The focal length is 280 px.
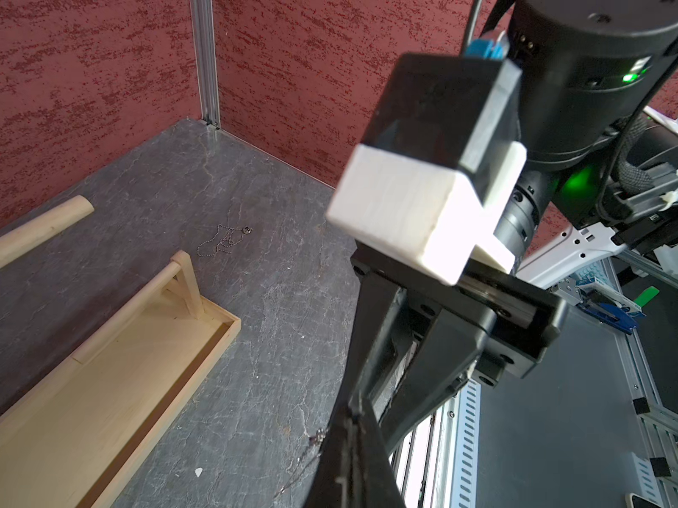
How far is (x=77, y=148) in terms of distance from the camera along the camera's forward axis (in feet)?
1.847

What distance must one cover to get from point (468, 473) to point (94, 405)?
55.1cm

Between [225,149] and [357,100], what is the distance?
35.3 centimetres

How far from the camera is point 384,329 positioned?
0.133 m

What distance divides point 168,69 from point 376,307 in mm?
782

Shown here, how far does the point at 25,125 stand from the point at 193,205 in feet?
0.836

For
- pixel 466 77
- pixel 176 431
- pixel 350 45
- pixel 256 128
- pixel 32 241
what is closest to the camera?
pixel 466 77

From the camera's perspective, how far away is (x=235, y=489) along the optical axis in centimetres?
38.1

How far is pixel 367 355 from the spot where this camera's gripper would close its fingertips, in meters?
0.036

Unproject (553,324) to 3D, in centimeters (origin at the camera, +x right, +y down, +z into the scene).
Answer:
(8.6, 2.6, 10.9)

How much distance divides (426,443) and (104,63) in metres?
0.842

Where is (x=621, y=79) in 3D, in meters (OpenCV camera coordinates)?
(0.108, -0.062, 0.103)

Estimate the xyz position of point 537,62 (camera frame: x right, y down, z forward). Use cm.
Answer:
(8.1, -7.3, 11.1)

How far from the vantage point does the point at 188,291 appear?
0.428m

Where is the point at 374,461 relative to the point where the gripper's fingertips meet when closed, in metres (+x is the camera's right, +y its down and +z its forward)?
(0.003, -0.003, -0.027)

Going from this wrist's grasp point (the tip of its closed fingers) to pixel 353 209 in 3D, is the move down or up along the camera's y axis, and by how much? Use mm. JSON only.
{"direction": "up", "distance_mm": 60}

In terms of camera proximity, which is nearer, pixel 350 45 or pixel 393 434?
pixel 393 434

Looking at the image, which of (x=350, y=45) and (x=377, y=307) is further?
(x=350, y=45)

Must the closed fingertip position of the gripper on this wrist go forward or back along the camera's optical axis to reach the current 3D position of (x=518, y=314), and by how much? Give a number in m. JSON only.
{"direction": "forward", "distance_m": 0.021}

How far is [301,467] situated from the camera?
41.0 cm

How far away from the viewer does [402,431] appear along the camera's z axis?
11.7cm

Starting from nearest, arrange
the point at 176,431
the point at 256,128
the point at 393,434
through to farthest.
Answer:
the point at 393,434, the point at 176,431, the point at 256,128

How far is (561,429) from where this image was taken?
532 mm

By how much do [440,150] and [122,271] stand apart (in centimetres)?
59.5

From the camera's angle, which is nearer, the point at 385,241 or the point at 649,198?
the point at 385,241

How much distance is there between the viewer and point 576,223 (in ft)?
0.599

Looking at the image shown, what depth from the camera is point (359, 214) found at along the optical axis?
0.218ft
